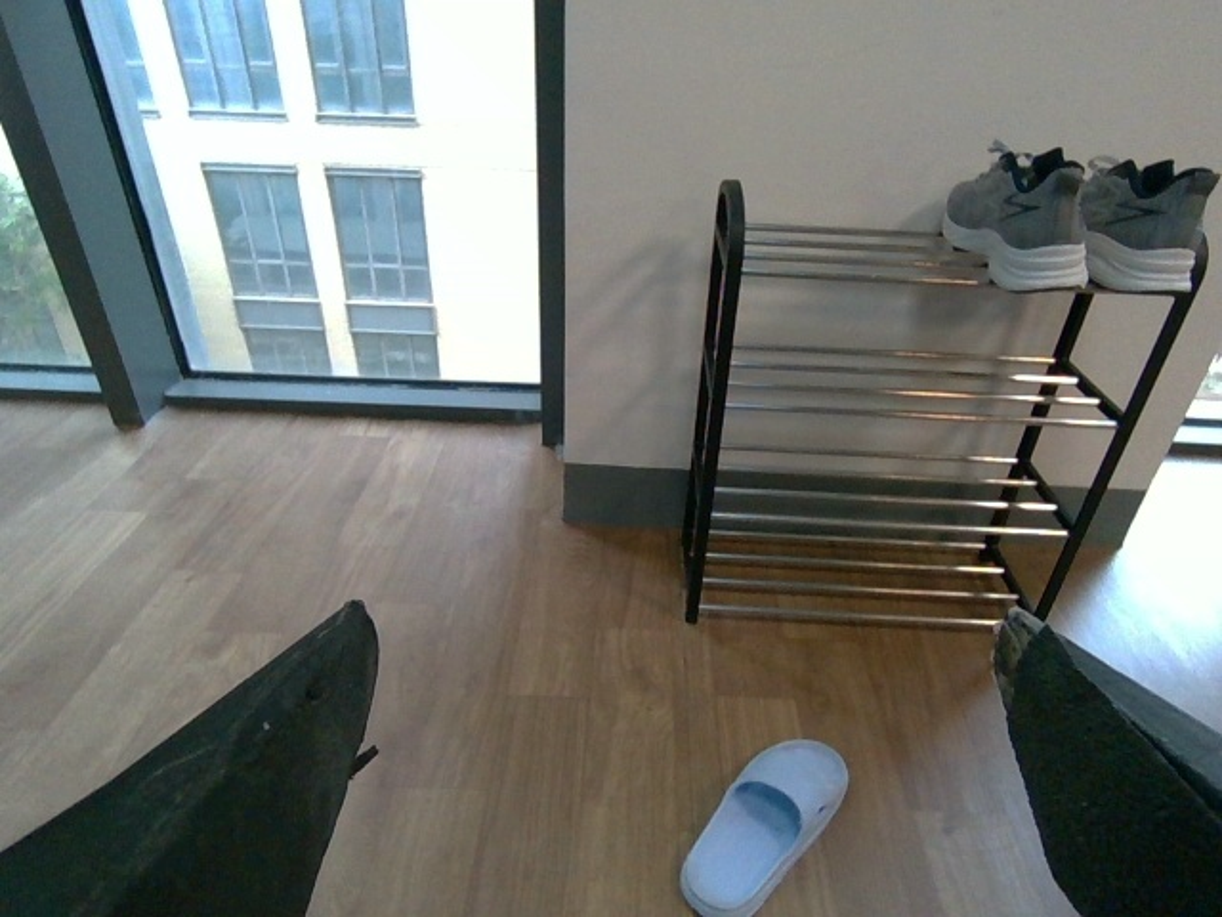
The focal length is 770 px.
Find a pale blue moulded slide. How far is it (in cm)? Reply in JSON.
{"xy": [783, 801], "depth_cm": 68.9}
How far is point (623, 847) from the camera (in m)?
0.70
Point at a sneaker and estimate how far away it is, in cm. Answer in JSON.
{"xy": [1016, 214], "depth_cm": 65.2}
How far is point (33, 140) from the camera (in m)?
1.16
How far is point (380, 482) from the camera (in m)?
1.20
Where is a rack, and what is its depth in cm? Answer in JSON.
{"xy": [770, 558], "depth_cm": 102.9}
